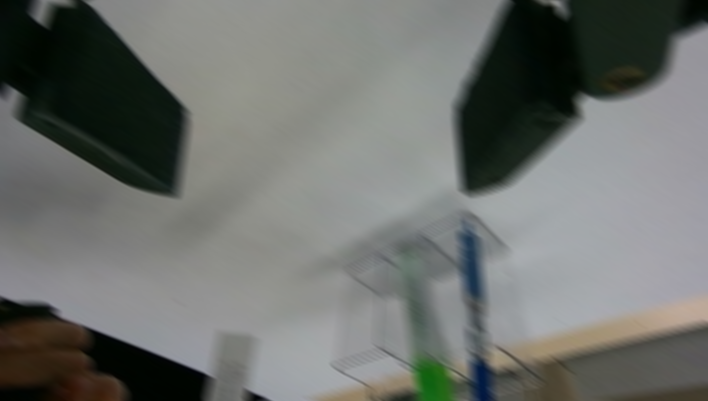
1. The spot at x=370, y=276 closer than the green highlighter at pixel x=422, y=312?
no
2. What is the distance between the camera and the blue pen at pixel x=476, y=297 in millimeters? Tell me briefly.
That's 227 mm.
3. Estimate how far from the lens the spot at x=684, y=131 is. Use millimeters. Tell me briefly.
About 215 mm.
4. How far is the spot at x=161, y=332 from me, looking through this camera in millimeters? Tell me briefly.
463 mm or so.
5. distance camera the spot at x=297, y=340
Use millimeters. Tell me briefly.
Approximately 447 mm.
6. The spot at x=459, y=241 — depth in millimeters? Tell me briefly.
About 264 mm.
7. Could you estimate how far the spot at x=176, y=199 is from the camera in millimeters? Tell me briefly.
Maybe 291 mm.
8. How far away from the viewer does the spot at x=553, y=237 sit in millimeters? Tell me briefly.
Looks like 286 mm.
